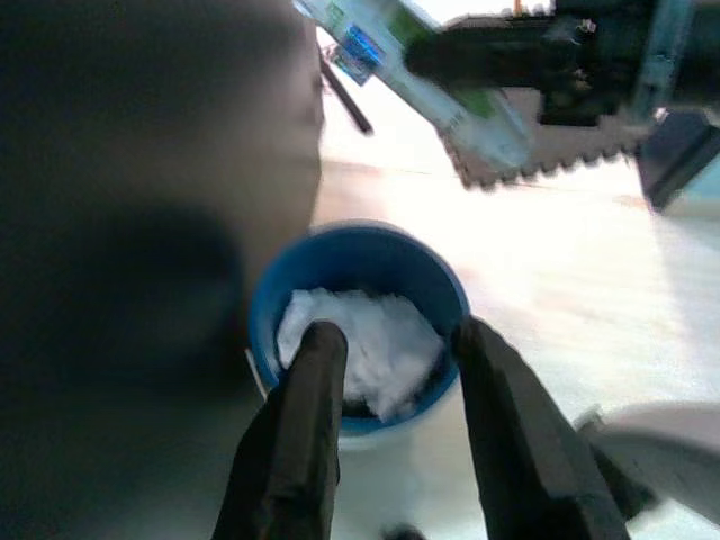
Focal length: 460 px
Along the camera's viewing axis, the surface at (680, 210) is 93.2 centimetres out.
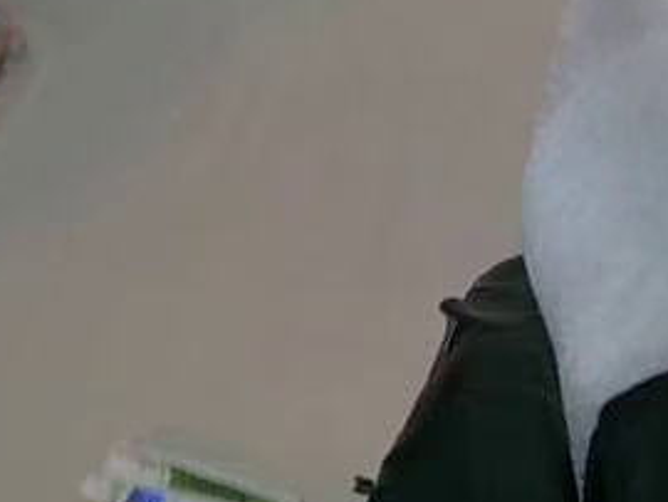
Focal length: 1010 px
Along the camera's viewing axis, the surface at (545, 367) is 7.2 centimetres out.
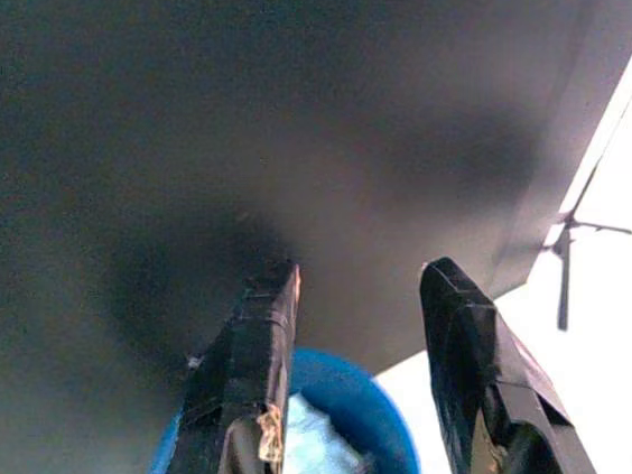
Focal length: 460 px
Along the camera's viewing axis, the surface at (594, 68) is 52.8 centimetres out.
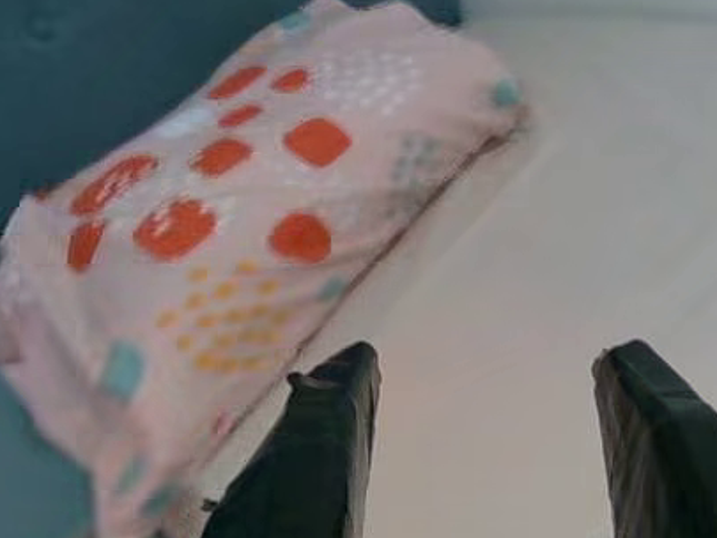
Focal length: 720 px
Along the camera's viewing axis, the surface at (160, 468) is 56.5 centimetres out.
